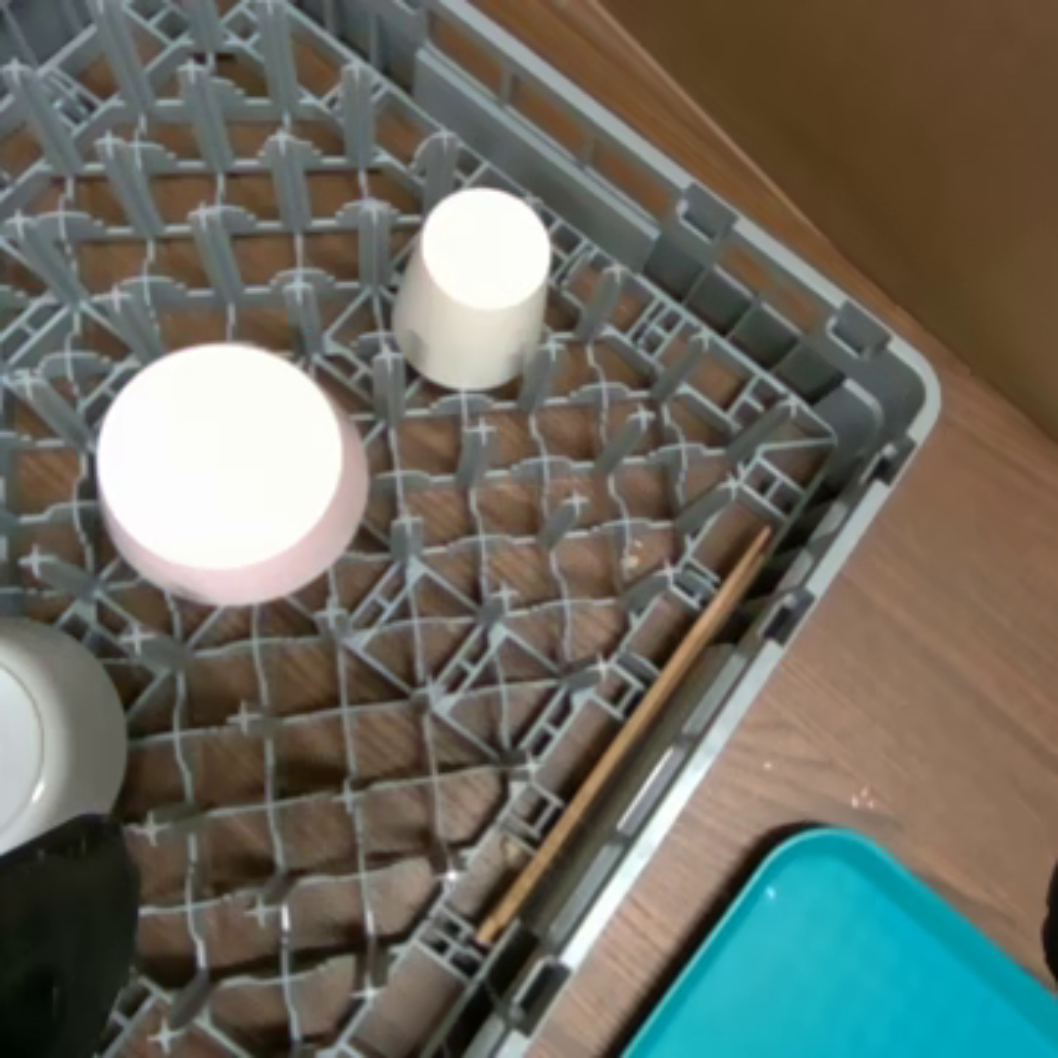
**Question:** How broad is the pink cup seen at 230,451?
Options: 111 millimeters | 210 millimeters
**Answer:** 111 millimeters

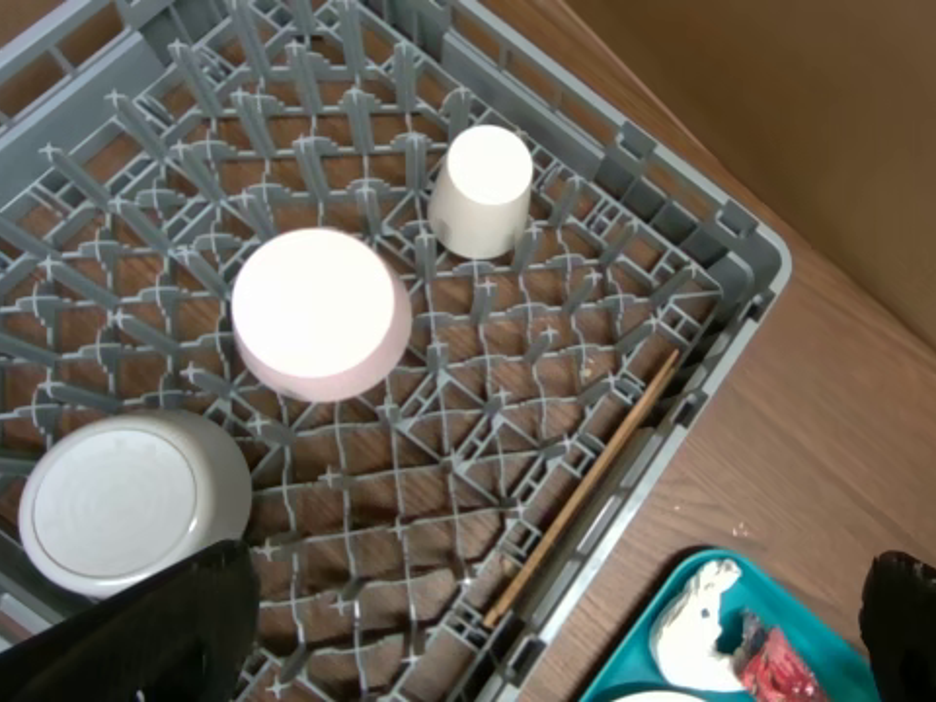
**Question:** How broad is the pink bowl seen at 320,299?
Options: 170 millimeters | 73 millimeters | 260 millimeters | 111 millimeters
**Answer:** 111 millimeters

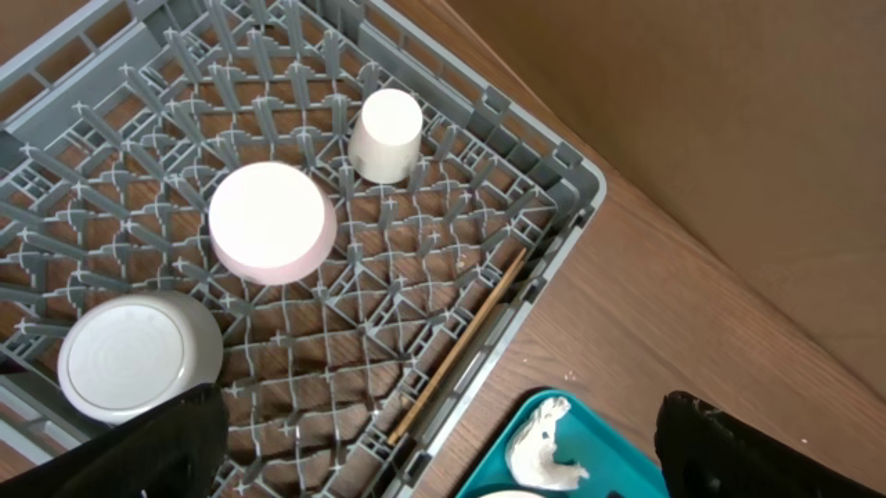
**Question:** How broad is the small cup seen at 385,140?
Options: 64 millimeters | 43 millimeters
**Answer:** 64 millimeters

